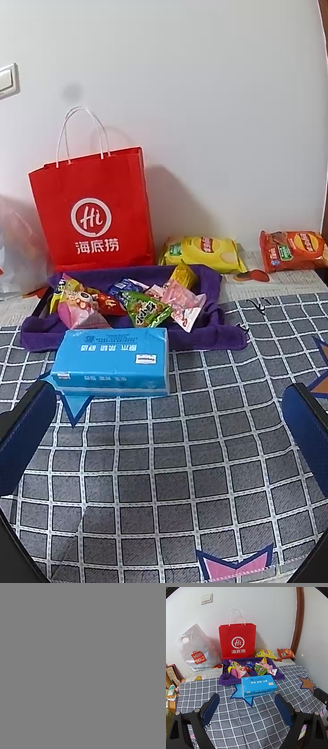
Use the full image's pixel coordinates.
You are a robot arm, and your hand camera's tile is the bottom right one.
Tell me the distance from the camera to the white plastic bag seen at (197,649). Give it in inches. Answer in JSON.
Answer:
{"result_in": 14.9}
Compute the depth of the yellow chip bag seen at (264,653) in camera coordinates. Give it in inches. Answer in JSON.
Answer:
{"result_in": 23.6}
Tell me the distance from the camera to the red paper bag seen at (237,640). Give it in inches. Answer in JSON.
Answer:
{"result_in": 18.5}
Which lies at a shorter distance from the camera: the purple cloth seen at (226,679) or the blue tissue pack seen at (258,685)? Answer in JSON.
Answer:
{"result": "blue tissue pack"}
